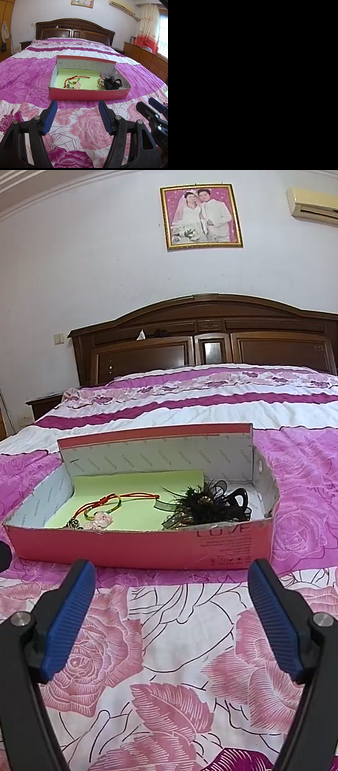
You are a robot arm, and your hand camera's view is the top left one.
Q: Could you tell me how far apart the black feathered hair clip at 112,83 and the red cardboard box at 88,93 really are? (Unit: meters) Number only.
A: 0.108
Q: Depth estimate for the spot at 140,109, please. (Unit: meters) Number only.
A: 0.108
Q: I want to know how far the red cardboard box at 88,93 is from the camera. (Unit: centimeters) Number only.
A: 21.7
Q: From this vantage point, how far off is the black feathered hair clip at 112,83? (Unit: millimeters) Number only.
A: 270
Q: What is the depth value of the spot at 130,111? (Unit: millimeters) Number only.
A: 223
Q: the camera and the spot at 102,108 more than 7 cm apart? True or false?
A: true
